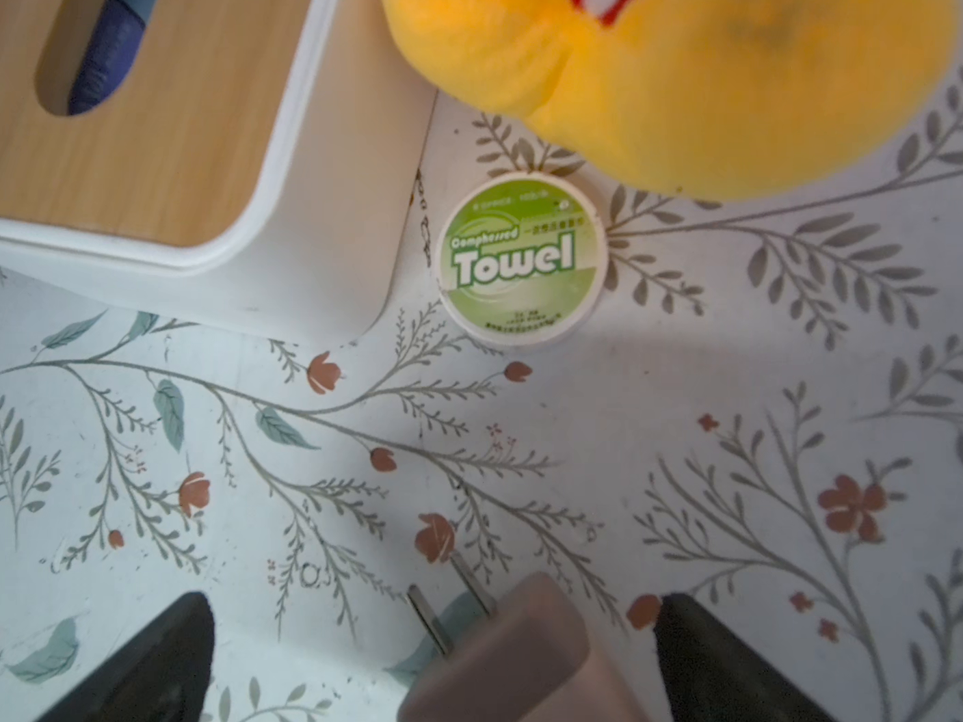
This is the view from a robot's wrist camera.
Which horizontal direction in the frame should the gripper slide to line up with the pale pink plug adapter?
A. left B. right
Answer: B
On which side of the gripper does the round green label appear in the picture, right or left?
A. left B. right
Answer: B
